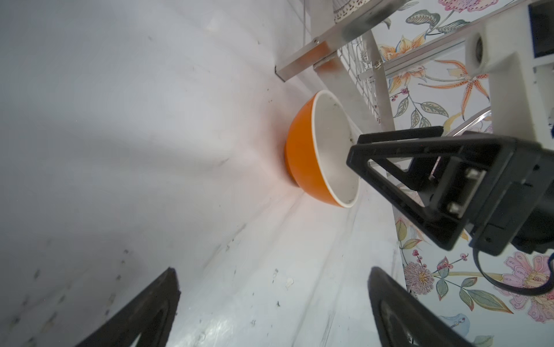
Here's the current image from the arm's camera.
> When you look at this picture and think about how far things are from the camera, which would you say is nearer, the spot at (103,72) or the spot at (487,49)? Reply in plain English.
The spot at (103,72) is closest.
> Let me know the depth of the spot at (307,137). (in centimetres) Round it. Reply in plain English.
I'd say 17 cm.
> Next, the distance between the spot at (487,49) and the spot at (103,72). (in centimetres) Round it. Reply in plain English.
Roughly 24 cm in a straight line.
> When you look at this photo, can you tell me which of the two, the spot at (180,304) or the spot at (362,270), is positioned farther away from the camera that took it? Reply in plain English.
The spot at (362,270) is the more distant one.
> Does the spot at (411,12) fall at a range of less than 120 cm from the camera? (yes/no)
yes
